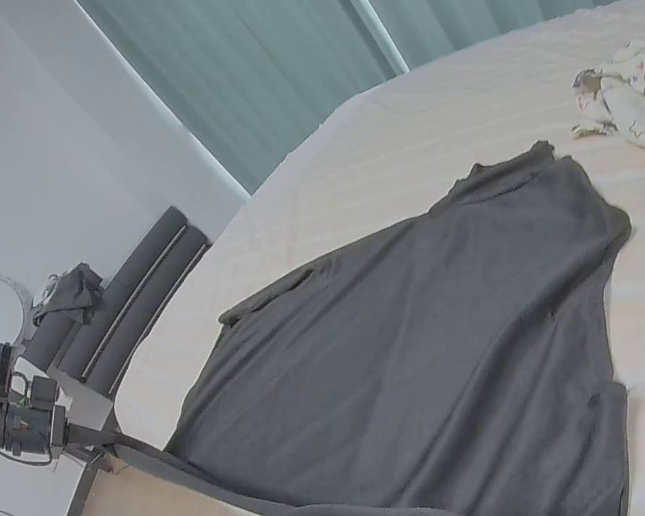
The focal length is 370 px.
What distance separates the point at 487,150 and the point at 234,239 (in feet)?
2.53

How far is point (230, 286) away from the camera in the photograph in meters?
0.82

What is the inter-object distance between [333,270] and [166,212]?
2353mm

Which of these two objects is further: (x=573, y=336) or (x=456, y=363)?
(x=456, y=363)

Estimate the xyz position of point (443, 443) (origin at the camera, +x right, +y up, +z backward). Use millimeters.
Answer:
(77, -126, -220)

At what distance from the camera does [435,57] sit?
5.145 feet

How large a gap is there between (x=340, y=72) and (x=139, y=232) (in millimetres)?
1583

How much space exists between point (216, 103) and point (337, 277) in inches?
89.38

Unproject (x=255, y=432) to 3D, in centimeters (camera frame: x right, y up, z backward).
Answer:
(-8.2, -18.4, -38.8)

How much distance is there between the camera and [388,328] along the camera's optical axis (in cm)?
35.8

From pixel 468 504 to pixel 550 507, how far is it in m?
0.05

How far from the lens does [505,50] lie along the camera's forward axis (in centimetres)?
91.8

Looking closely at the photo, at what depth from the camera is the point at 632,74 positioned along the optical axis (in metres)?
0.33

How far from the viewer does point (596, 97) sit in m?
0.37

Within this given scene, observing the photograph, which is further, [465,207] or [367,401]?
[465,207]

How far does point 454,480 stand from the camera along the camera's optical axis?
0.652 feet

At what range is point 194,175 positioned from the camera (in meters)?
2.74

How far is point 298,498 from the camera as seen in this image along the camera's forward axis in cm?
28.6

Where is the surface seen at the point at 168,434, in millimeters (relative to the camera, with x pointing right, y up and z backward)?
(-265, -261, -565)

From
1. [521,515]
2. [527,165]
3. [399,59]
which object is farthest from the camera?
[399,59]

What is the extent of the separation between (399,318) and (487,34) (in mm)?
1538

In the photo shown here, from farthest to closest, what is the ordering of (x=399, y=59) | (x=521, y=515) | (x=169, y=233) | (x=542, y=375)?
(x=169, y=233), (x=399, y=59), (x=542, y=375), (x=521, y=515)

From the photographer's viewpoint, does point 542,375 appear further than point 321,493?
No
